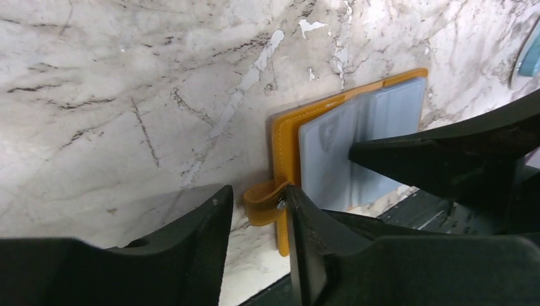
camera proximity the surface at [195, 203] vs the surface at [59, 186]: The surface at [59, 186]
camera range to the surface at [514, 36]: 32 cm
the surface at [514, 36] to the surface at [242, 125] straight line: 37 cm
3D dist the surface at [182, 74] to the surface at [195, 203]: 7 cm
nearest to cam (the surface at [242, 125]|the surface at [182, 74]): The surface at [182, 74]
